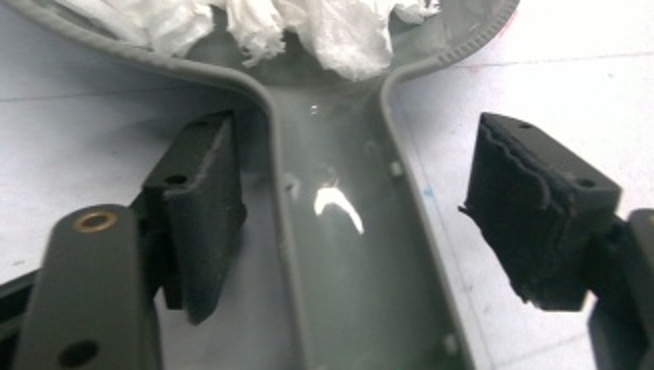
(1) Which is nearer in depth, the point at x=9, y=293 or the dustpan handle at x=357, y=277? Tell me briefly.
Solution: The point at x=9, y=293 is in front.
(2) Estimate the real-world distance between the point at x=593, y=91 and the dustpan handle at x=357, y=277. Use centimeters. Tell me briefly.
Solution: The distance is about 12.9 cm.
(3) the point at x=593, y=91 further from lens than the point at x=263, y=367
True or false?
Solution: True.
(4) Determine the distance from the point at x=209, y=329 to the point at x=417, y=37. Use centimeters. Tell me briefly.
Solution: About 9.9 cm.
